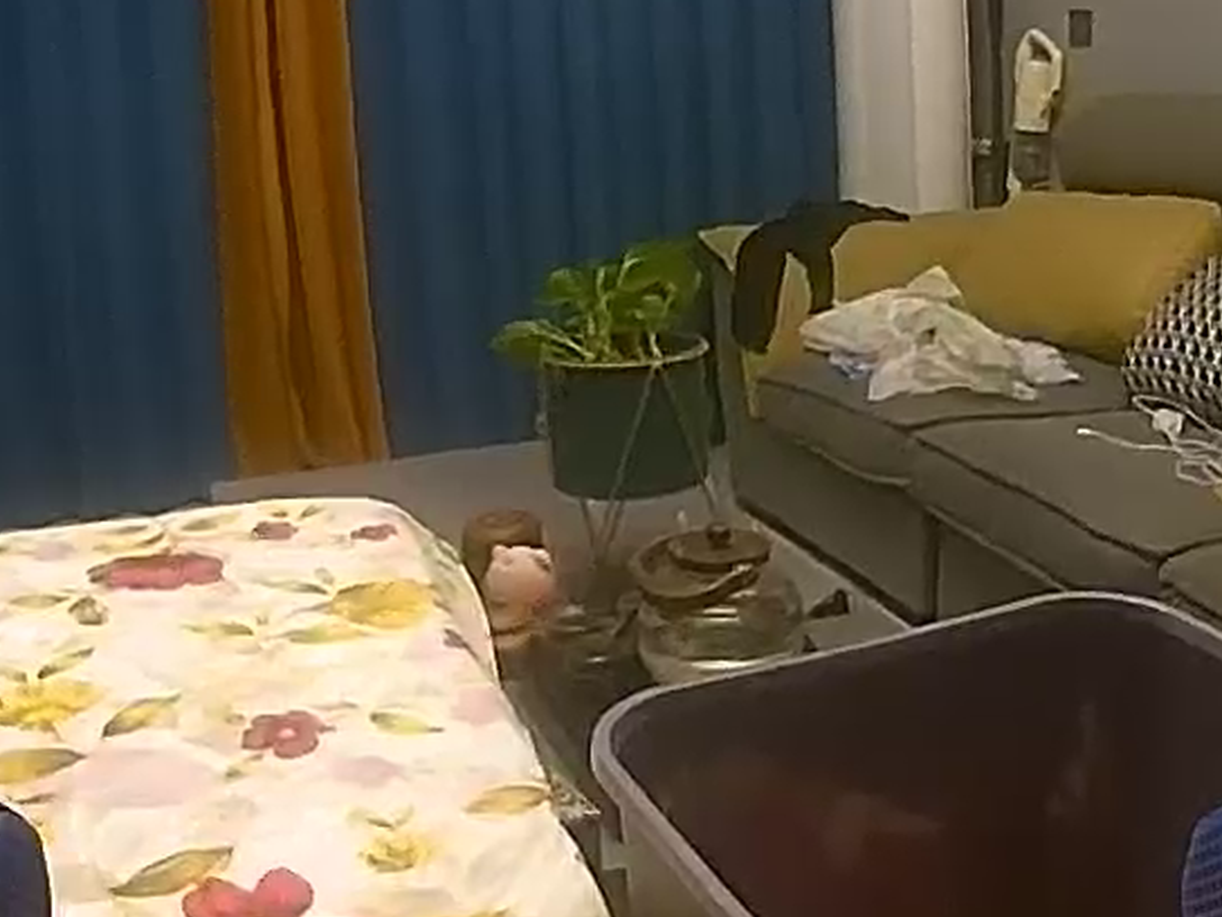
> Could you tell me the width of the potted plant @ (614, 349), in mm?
187 millimetres
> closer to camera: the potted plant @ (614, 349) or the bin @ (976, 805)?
the bin
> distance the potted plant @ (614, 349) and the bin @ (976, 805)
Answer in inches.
42.8 inches
